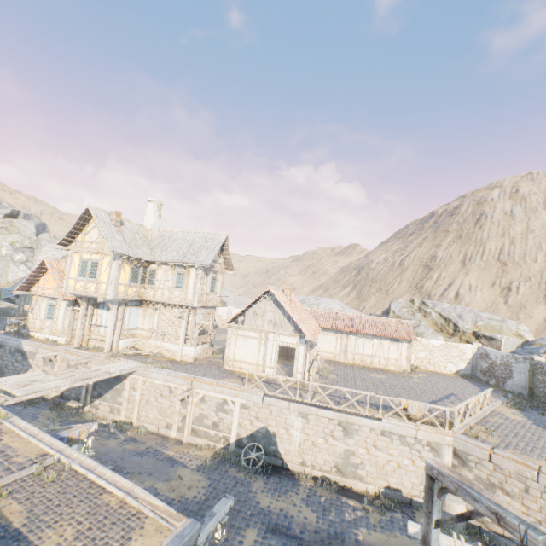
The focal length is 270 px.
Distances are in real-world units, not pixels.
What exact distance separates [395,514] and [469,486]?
11.0m

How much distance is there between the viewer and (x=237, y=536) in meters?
9.80

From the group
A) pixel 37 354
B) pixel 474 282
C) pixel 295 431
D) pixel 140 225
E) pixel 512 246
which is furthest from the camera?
pixel 512 246

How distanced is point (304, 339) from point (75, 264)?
16637 millimetres

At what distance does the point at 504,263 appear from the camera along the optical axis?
52969 mm

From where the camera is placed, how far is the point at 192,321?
66.8ft

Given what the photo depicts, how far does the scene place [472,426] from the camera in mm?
13586

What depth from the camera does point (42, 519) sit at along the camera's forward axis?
19.6 feet

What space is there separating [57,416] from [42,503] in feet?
41.7

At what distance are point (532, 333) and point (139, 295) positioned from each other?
49526mm

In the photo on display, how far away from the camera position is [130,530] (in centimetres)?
596

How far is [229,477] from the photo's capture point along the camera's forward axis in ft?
42.2

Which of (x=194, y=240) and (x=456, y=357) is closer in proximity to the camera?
(x=194, y=240)

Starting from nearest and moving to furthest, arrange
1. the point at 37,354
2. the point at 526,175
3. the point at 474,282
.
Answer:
the point at 37,354 → the point at 474,282 → the point at 526,175

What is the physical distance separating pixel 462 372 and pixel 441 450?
17.2 m

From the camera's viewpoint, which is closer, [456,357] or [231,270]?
[231,270]

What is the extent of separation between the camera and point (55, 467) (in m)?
7.58

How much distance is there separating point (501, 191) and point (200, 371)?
303ft

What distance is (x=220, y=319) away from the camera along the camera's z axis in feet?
131

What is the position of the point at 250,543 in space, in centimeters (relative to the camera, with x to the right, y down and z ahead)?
(-79, 949, 956)

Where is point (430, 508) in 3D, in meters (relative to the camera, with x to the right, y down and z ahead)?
(2.51, 3.76, 4.36)

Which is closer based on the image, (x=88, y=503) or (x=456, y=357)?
(x=88, y=503)

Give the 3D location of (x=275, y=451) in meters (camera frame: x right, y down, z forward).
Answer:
(0.16, 9.34, 14.27)
